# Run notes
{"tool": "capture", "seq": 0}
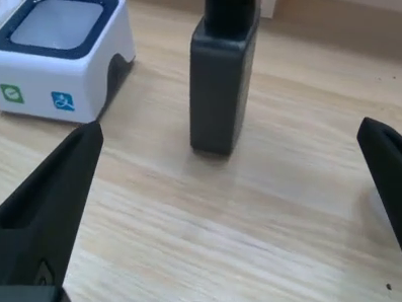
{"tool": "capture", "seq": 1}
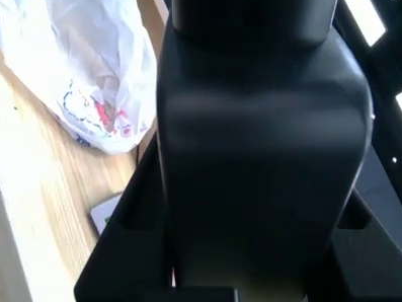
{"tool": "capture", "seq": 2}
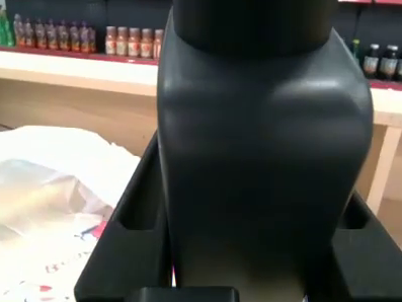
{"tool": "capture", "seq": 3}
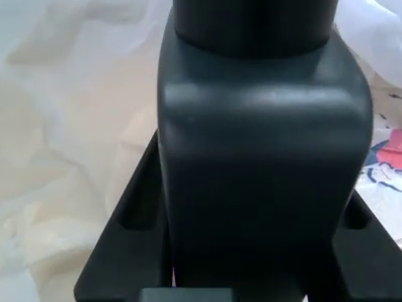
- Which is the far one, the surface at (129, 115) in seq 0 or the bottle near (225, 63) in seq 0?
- The more distant is the surface at (129, 115) in seq 0.
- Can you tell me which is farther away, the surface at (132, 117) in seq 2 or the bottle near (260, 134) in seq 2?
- Probably the surface at (132, 117) in seq 2.
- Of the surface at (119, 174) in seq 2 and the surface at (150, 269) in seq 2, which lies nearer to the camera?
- The surface at (150, 269) in seq 2 sits closer.
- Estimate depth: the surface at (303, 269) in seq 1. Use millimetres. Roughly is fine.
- That's 78 mm.
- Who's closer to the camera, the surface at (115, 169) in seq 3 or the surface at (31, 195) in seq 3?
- The closer one is the surface at (31, 195) in seq 3.
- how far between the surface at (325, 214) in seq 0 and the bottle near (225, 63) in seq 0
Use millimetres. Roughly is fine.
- 137 mm
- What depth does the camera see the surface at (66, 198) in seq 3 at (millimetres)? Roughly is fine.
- About 136 mm.
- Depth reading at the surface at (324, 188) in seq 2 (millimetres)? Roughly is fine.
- I'd estimate 63 mm.
